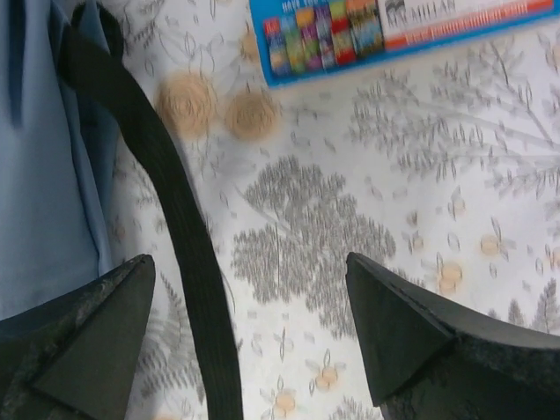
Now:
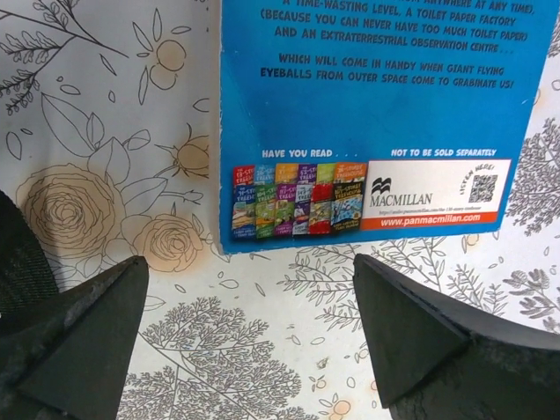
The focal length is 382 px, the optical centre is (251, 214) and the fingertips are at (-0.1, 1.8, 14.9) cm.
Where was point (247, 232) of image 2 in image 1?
[284, 70]
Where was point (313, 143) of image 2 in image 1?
out of view
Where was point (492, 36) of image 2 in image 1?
out of view
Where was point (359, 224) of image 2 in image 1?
[383, 44]
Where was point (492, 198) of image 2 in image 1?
out of view
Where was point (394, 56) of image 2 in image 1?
out of view
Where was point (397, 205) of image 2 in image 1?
[417, 17]
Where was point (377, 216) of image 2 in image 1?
[398, 31]
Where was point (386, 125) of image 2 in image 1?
out of view
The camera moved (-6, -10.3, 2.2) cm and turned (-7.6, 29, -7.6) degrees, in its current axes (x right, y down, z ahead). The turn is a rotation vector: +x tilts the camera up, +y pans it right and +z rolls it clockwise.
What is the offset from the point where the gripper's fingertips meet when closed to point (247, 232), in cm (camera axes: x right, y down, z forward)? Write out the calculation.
Same point in image 1: (284, 70)
Lens distortion: small
With the camera's turn undone = (284, 70) rotated by (7.6, -29, 7.6) degrees = (103, -14)
Disparity in y = -14 − 232 = -246 px
Pixels from centre = -14 − 214 = -228 px
Depth = (focal length × move down − pixels from centre × move ahead) ÷ disparity = (382 × (-10.3) − (-228) × 2.2) ÷ (-246) = (-3934.6 − (-501.6)) ÷ (-246) = -3433 ÷ (-246) = 14.0 cm
Right of the camera = (x − centre x) × depth ÷ focal length = (247 − 251) × 14.0 ÷ 382 = -0.1 cm
Down from the camera = (y − centre y) × depth ÷ focal length = (232 − 214) × 14.0 ÷ 382 = 0.7 cm
From the fingertips = (right, down, depth) − fingertips = (-0.1, 0.7, 14.0) − (-0.1, 1.8, 14.9) = (0.0, -1.1, -0.9) cm
If I closed now, would that point be between the fingertips? maybe
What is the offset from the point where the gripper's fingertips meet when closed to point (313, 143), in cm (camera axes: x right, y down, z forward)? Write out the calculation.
Same point in image 1: out of view, so can't triangulate
Depth ≈ 13.5 cm
Right of the camera = (x − centre x) × depth ÷ focal length = (313 − 251) × 13.5 ÷ 382 = 2.2 cm
Down from the camera = (y − centre y) × depth ÷ focal length = (143 − 214) × 13.5 ÷ 382 = -2.5 cm
From the fingertips = (right, down, depth) − fingertips = (2.2, -2.5, 13.5) − (-0.1, 1.8, 14.9) = (2.3, -4.3, -1.4) cm
If I closed now, would that point be between the fingertips? no
